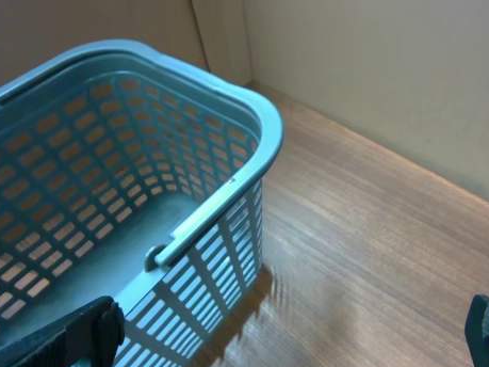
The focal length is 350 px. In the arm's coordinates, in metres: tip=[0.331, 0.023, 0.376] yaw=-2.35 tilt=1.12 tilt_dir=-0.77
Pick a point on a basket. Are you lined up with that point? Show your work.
Basket: pixel (204, 77)
Spot straight below the gripper: below the picture
Offset right in the picture: about -0.095 m
Offset up in the picture: about 0.276 m
Picture right, in the arm's axes = (cos(yaw), sin(yaw)) = (cos(-2.35), sin(-2.35)) = (-0.703, -0.711)
Picture up, in the arm's axes = (-sin(yaw), cos(yaw)) = (0.711, -0.703)
Move = offset right * picture right + offset up * picture up = -0.095 * (-0.703, -0.711) + 0.276 * (0.711, -0.703) = (0.263, -0.126) m
New position = tip + move = (0.331, 0.023) + (0.263, -0.126) = (0.594, -0.103) m
Length of the move = sqrt(0.263^2 + (-0.126)^2) = 0.292 m
Lined up (within 0.02 m)? 0.292 >= 0.02, so no
